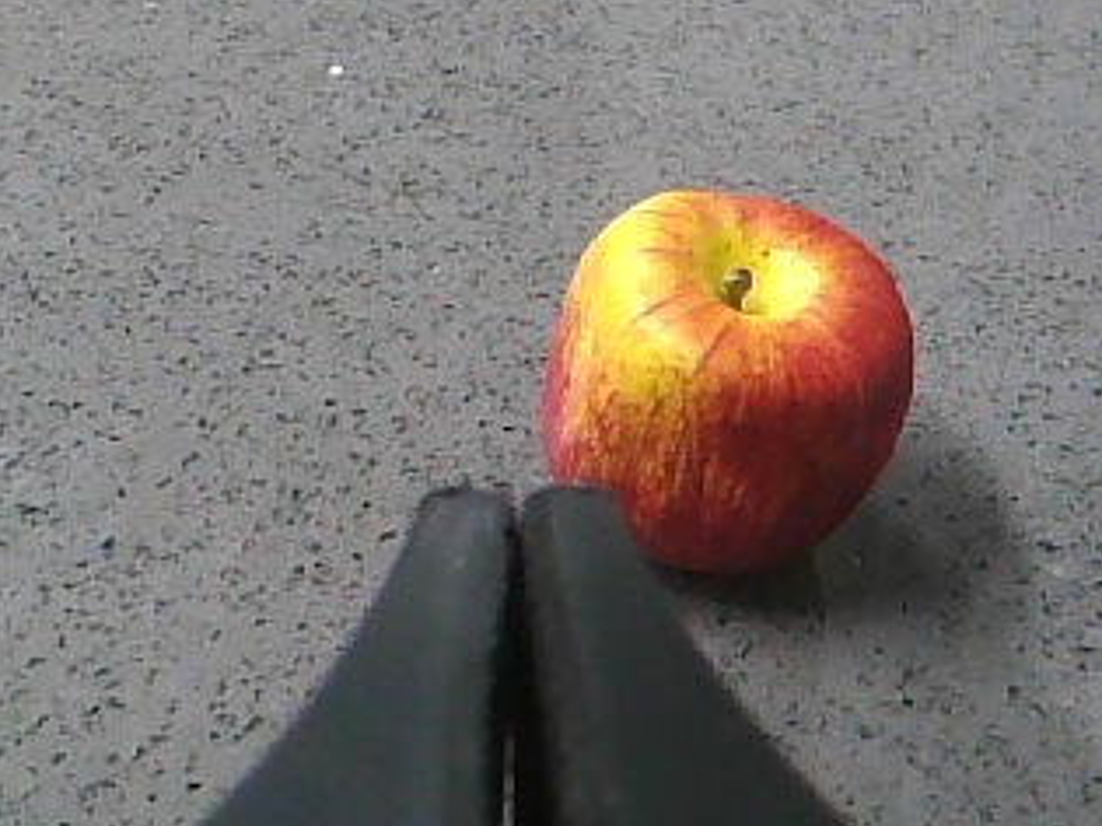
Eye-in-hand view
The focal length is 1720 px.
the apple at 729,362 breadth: 6.8 centimeters
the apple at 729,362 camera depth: 31.1 centimeters
